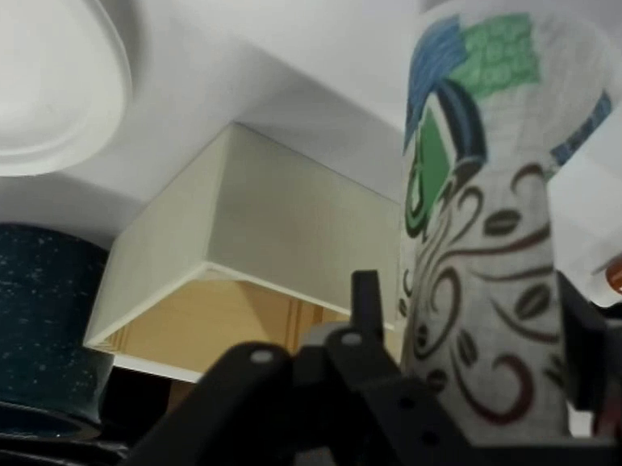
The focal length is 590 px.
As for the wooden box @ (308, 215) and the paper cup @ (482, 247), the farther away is the wooden box.
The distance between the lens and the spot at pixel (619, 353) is 11.6 cm.
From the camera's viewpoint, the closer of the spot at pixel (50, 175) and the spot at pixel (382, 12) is the spot at pixel (382, 12).
